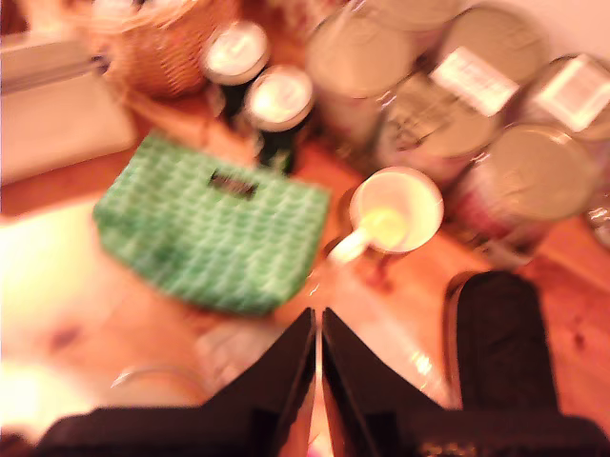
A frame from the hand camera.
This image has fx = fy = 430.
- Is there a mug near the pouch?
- Yes, there is a mug beside the pouch.
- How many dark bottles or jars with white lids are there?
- There are two dark jars with white lids.
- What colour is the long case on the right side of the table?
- Black
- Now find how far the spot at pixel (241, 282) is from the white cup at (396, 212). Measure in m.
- 0.165 m
